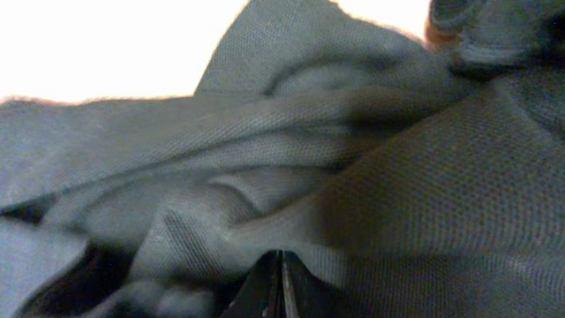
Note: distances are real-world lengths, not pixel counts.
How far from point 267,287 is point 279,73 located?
9.6cm

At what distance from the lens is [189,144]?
11.8 centimetres

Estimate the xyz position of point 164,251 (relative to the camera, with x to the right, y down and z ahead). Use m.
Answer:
(-0.043, 0.035, 0.107)

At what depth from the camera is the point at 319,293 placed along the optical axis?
0.06 m

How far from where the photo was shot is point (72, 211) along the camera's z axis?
13.2 cm

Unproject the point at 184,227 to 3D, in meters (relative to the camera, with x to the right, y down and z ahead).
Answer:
(-0.036, 0.026, 0.107)

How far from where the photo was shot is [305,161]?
4.36 inches

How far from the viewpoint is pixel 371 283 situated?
92mm

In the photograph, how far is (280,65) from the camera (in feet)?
0.43

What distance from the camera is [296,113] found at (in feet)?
0.37

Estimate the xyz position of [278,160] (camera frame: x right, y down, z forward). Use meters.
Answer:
(-0.001, 0.001, 0.113)

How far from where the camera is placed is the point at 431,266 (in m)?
0.09

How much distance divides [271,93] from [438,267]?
0.10 meters

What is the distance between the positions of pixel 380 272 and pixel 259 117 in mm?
70

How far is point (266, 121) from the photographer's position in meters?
0.11

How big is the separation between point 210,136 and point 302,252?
5.8 cm

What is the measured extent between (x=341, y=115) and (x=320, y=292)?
0.07 metres
